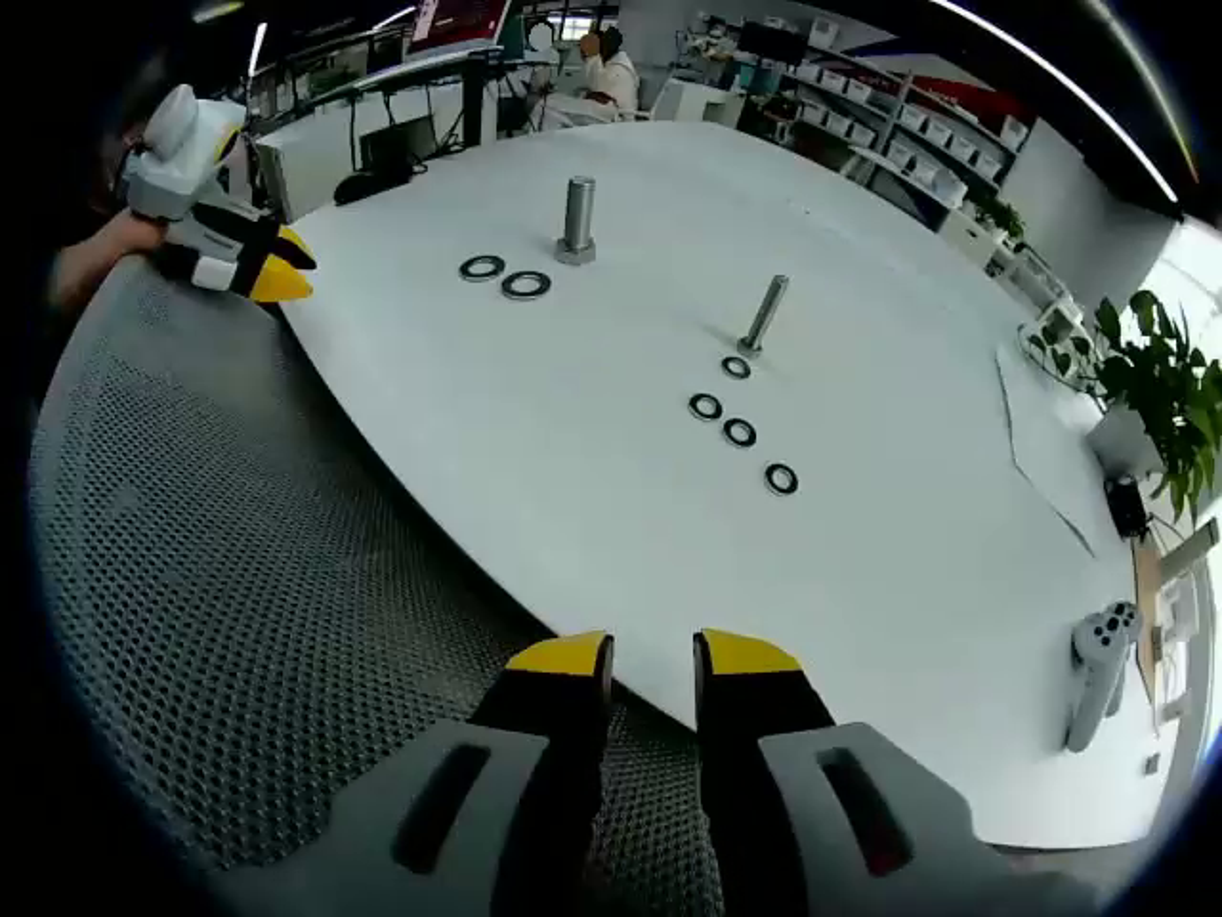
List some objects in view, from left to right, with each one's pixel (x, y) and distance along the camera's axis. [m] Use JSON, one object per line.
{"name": "silver metal bolt", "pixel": [577, 247], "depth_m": 0.279}
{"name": "black metal washer", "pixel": [707, 407], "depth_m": 0.226}
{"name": "black metal washer", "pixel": [737, 432], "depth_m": 0.219}
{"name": "silver metal bolt", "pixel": [751, 344], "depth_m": 0.251}
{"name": "black metal washer", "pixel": [781, 478], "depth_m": 0.207}

